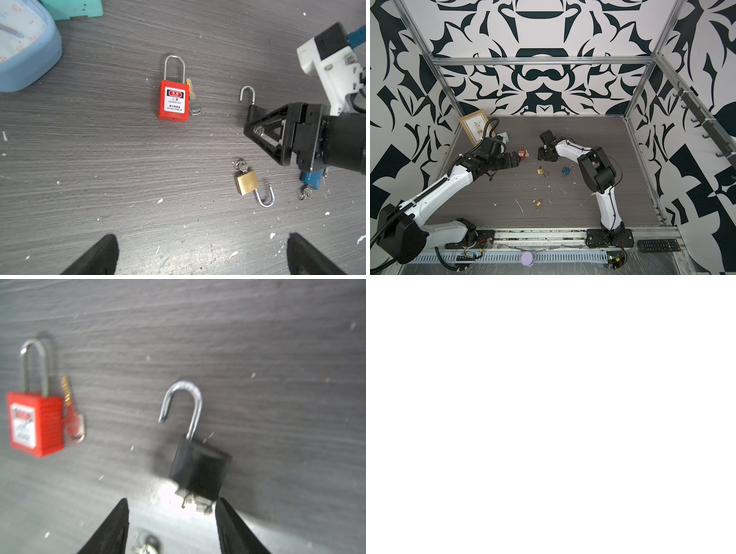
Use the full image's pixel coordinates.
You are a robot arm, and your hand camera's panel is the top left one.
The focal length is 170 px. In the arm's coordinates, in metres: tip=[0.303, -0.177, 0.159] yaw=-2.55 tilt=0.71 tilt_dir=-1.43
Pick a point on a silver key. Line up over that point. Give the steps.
Silver key: at (194, 105)
Spot straight below the gripper: (158, 204)
Gap right in the image ≈ 0.047 m
Gap up in the image ≈ 0.132 m
Image right, in the arm's axes = (cos(yaw), sin(yaw)) = (cos(-2.55), sin(-2.55)) = (-0.830, -0.558)
Image up, in the arm's axes = (-sin(yaw), cos(yaw)) = (0.558, -0.830)
Move = gap right × image right + gap up × image up = 0.047 × (-0.830, -0.558) + 0.132 × (0.558, -0.830) = (0.035, -0.136) m
Target = tip + move = (0.303, -0.177) + (0.035, -0.136) = (0.338, -0.313) m
Distance to move = √(0.035² + (-0.136)²) = 0.140 m
Already lined up (within 0.02 m)? 0.140 ≥ 0.02, so no
